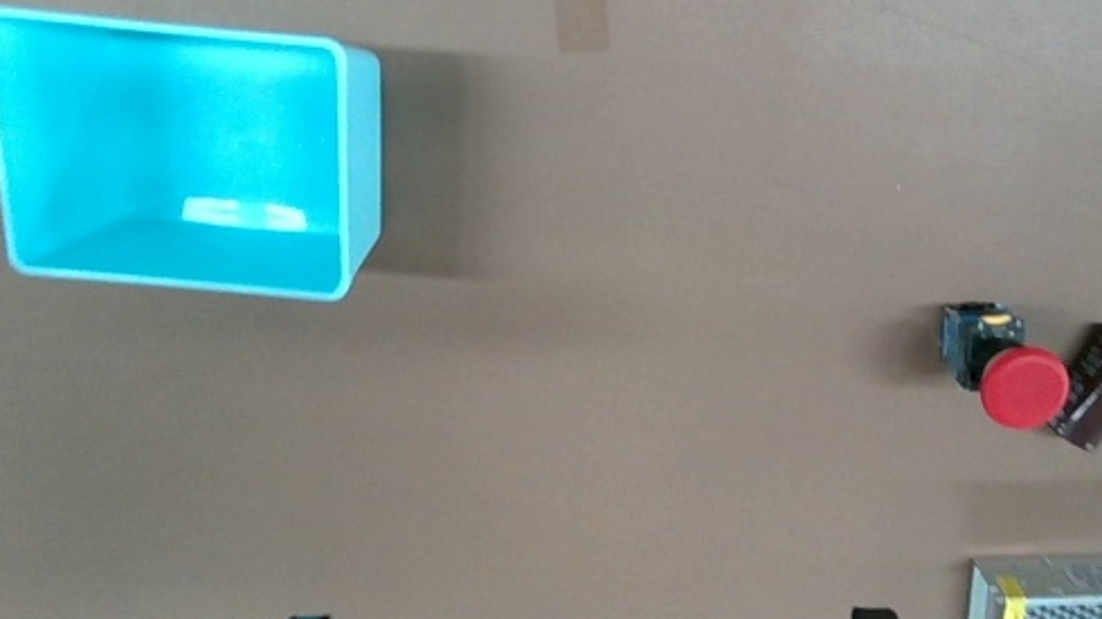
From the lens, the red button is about 38.0 centimeters away.
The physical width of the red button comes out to 3.7 centimeters.
